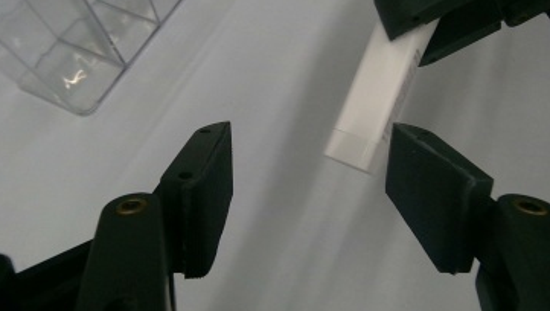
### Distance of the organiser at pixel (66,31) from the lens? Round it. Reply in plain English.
It's about 9 inches away.

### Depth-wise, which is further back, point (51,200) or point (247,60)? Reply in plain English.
Probably point (247,60).

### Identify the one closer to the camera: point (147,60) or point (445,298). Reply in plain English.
Point (445,298) sits closer.

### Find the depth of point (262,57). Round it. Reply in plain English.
9 inches or so.

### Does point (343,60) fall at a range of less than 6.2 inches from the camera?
no

